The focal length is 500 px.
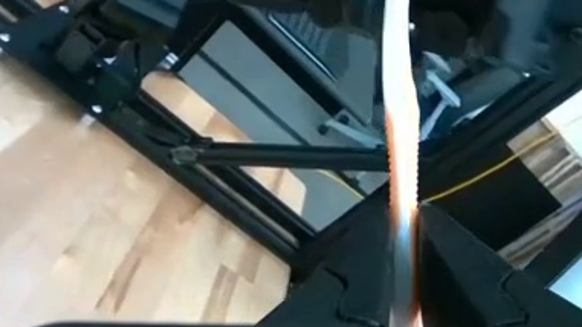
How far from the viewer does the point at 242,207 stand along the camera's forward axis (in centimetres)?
63.4

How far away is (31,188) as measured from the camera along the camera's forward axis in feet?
1.543

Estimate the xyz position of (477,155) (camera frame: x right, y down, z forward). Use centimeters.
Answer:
(20.4, -0.9, 52.0)

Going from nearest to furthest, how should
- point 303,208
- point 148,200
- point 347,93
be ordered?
point 148,200, point 303,208, point 347,93

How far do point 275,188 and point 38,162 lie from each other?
315mm

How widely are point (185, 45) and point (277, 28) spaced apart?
195 millimetres

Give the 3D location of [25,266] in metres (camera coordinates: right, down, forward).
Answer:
(-0.210, 0.082, 0.425)

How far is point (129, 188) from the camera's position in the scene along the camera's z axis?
1.804ft

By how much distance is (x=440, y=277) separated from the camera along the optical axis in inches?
2.94

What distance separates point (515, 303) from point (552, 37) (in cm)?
12.3

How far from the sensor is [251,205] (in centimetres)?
64.9

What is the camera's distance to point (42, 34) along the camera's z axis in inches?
21.74

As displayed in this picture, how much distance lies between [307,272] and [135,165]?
9.80 inches

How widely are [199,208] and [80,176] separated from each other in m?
0.140

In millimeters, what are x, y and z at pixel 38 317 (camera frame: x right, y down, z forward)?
(-191, 117, 409)

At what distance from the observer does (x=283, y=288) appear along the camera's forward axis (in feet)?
2.052

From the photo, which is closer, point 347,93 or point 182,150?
point 182,150

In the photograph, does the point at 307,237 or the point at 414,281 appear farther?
the point at 307,237

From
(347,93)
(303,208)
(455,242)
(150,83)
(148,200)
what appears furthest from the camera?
(347,93)

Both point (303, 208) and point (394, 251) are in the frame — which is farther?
point (303, 208)

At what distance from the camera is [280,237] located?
653 millimetres

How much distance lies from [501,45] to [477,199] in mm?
3349

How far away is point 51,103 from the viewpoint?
0.544 m
